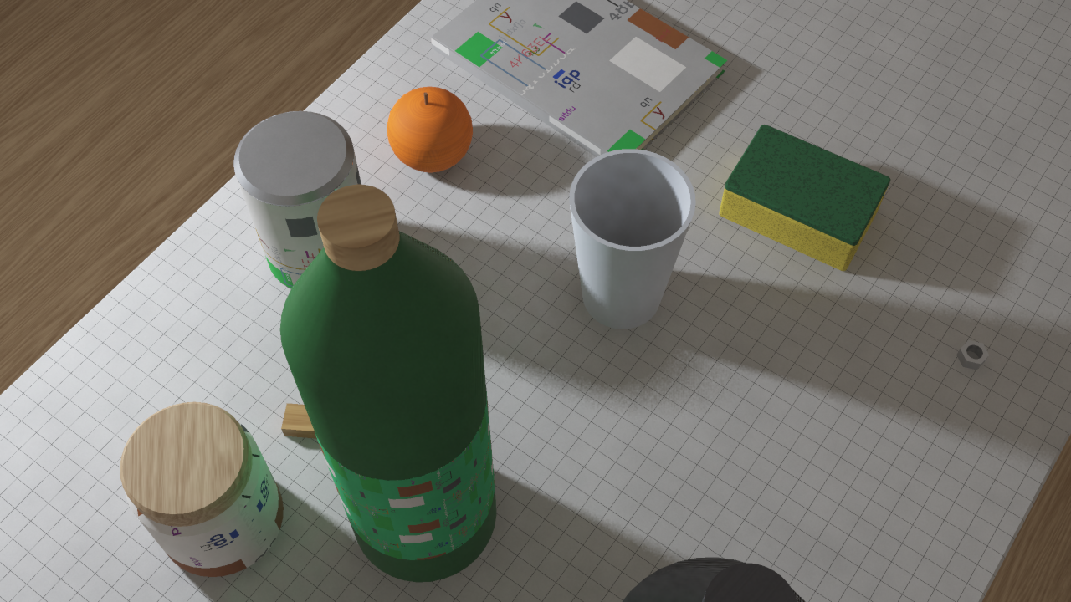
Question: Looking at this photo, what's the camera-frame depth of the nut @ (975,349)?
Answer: 768 millimeters

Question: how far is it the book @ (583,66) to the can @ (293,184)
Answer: 277 millimeters

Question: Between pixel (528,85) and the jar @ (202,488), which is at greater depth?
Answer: pixel (528,85)

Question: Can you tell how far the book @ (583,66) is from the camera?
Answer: 887 millimeters

